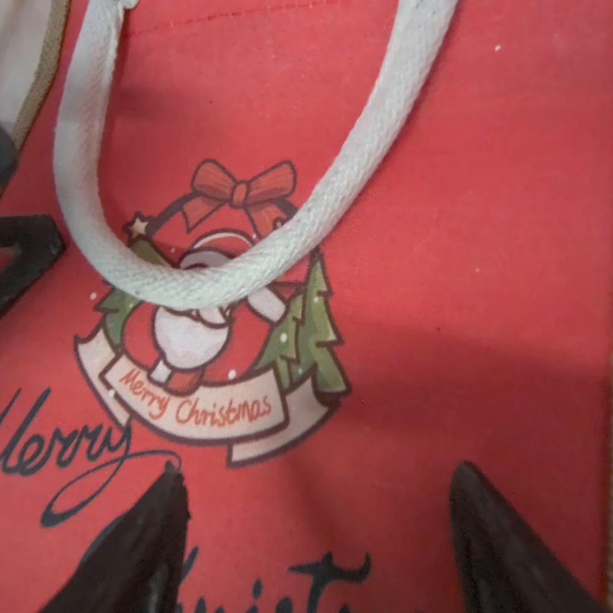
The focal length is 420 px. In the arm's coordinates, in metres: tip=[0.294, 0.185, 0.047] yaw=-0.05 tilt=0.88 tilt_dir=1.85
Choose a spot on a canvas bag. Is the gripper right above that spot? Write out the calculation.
Canvas bag: pixel (434, 351)
Going straight down, the gripper lands at: (352, 479)
Gap right in the picture: about 0.025 m
Gap up in the picture: about 0.031 m
Picture right, in the arm's axes = (cos(yaw), sin(yaw)) = (cos(-0.05), sin(-0.05)) = (0.999, -0.050)
Picture up, in the arm's axes = (-sin(yaw), cos(yaw)) = (0.050, 0.999)
Move = gap right * picture right + gap up * picture up = 0.025 * (0.999, -0.050) + 0.031 * (0.050, 0.999) = (0.027, 0.030) m
Goal = tip + move = (0.294, 0.185) + (0.027, 0.030) = (0.321, 0.215) m
Distance to move = sqrt(0.027^2 + 0.030^2) = 0.040 m
Lined up (within 0.02 m)? 0.040 >= 0.02, so no
